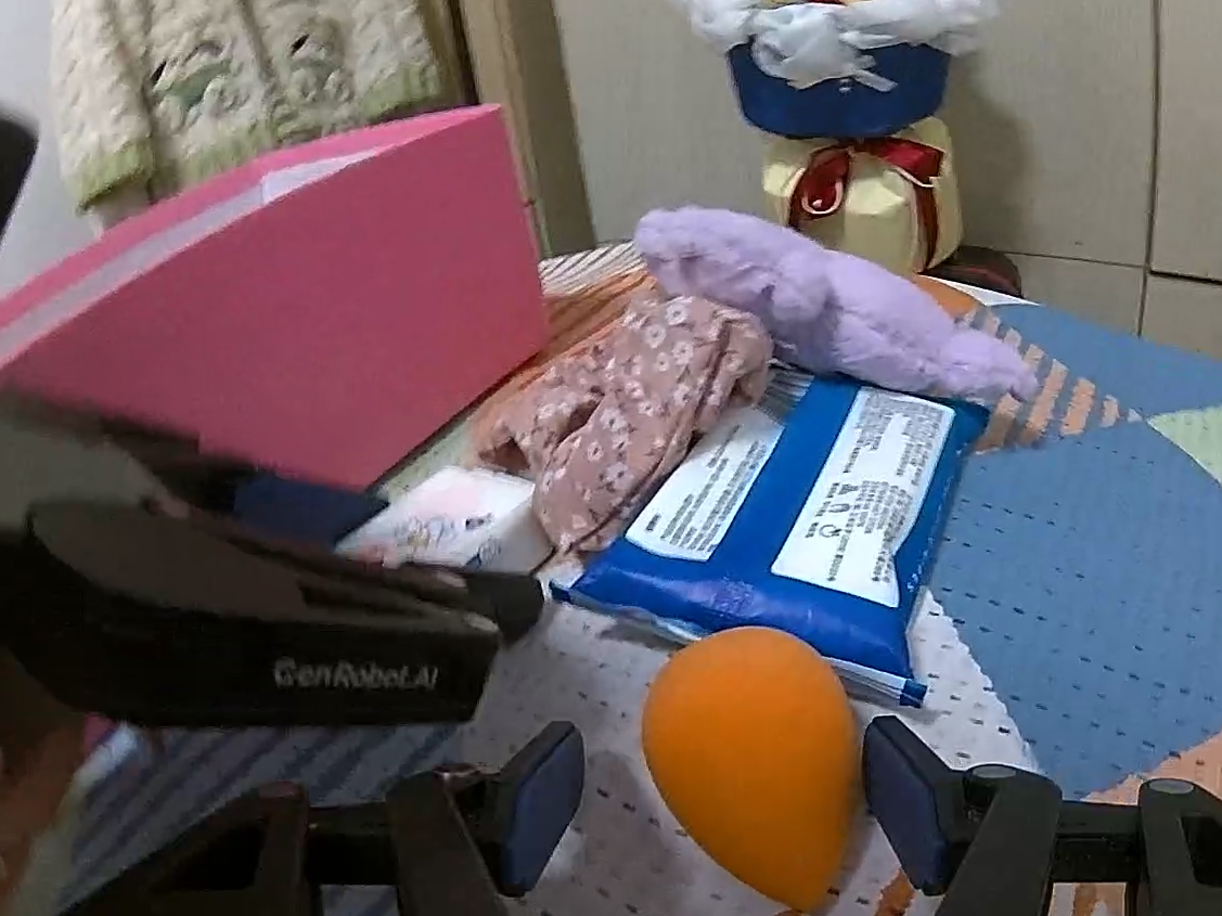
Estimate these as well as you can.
**Question:** How wide is the orange egg-shaped sponge at x=748, y=718 from the gripper's point of view?
**Answer:** Maybe 3.4 centimeters.

**Question:** distance from camera to the blue wipes pack at x=802, y=517?
**Answer:** About 19.3 centimeters from the camera.

